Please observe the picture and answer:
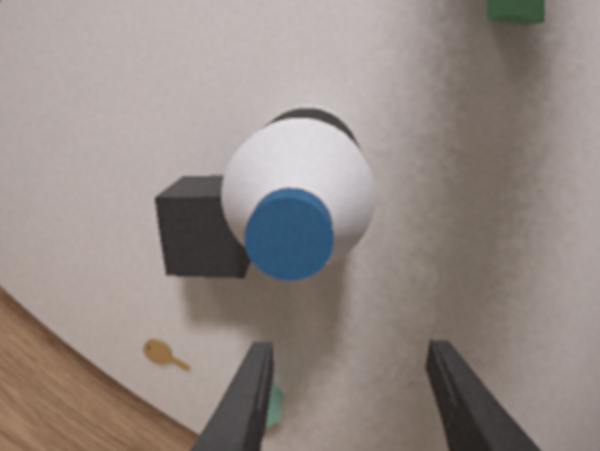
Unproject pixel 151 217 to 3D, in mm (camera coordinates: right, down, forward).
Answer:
(-115, -7, 302)

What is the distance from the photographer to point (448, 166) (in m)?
0.274

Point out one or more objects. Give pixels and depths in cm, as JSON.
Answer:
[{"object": "key", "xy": [162, 354], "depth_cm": 34.5}, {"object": "bottle", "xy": [293, 213], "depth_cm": 13.2}, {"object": "cube", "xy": [197, 231], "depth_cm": 24.5}]

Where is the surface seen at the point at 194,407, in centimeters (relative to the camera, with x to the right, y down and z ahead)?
(-10.8, 18.1, 37.2)

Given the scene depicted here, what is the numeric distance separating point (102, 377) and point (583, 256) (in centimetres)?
67.4

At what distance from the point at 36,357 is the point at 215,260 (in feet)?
1.555

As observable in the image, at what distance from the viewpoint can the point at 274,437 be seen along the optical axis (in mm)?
380

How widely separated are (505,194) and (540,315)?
124 millimetres

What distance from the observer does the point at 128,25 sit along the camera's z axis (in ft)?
0.823

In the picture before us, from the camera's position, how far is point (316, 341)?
332 mm

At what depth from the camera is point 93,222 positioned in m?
0.306

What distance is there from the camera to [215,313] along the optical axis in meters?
0.329

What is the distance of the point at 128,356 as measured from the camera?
35.4cm

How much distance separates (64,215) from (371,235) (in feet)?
0.828

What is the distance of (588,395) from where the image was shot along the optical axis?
346mm
